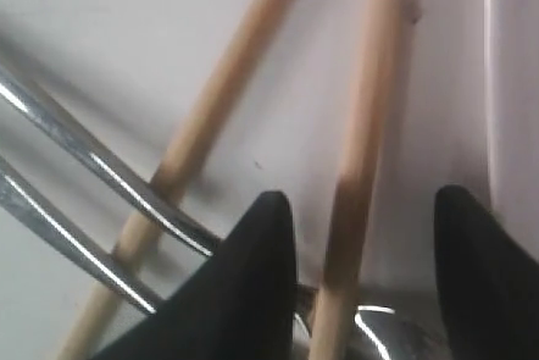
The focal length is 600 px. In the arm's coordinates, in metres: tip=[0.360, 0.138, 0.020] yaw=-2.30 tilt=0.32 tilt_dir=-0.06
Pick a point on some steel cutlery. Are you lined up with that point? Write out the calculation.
Steel cutlery: at (85, 148)
Where the gripper would land: (360, 244)
Error right in the image ≈ -0.065 m
Error up in the image ≈ 0.019 m
Image right, in the arm's axes = (cos(yaw), sin(yaw)) = (cos(-2.30), sin(-2.30)) = (-0.666, -0.746)
Image up, in the arm's axes = (-sin(yaw), cos(yaw)) = (0.746, -0.666)
Move = error right · image right + error up · image up = -0.065 · (-0.666, -0.746) + 0.019 · (0.746, -0.666) = (0.057, 0.036) m
Goal = tip + move = (0.360, 0.138) + (0.057, 0.036) = (0.417, 0.174) m
Distance to move = √(0.057² + 0.036²) = 0.067 m
Lined up (within 0.02 m)? 0.067 ≥ 0.02, so no
